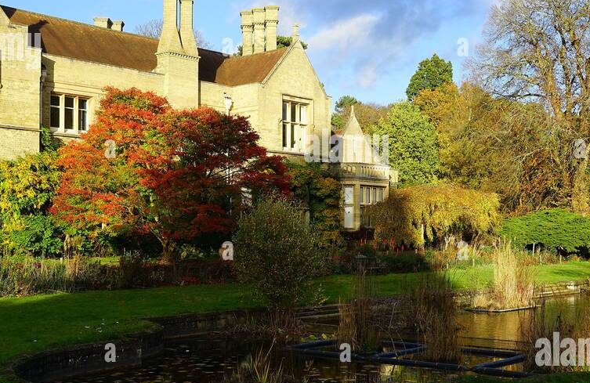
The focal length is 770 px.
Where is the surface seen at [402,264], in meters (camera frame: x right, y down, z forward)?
(3.35, 2.27, 23.97)

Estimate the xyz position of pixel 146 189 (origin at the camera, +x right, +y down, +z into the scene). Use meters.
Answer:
(-3.83, -0.04, 20.41)

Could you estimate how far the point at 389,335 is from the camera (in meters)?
12.2

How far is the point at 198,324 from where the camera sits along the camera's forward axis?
43.6 feet

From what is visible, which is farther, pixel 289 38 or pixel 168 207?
pixel 289 38

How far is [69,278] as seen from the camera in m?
17.8

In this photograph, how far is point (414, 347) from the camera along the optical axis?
11.1m

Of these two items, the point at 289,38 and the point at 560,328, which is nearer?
the point at 560,328

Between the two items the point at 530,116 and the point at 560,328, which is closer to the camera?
the point at 560,328

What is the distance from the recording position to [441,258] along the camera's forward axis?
25591 millimetres

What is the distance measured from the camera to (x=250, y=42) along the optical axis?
38304mm

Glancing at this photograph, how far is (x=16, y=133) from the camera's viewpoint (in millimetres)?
24150

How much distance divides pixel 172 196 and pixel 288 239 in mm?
7657

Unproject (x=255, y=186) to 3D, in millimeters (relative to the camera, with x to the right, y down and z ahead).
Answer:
(-1056, -147, 20741)

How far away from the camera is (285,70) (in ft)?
107

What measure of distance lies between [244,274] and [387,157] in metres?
28.0

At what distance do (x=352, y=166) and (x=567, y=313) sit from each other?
1649 centimetres

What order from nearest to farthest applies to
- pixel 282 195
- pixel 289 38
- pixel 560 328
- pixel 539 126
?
pixel 560 328
pixel 282 195
pixel 539 126
pixel 289 38

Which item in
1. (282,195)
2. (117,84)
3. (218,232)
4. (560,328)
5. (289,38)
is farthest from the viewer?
(289,38)

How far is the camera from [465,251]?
28054 mm

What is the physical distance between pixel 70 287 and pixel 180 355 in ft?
23.5

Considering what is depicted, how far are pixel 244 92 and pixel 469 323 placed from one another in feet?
63.3

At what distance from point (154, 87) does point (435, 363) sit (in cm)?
2142
